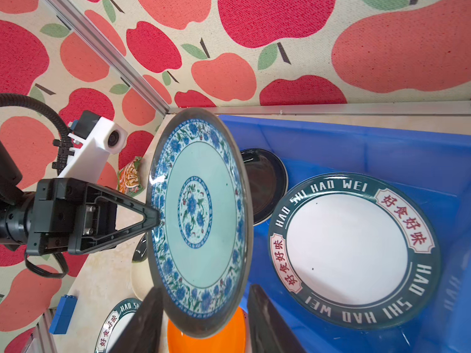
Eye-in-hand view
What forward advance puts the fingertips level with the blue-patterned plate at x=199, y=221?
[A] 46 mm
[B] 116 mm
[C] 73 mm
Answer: [C] 73 mm
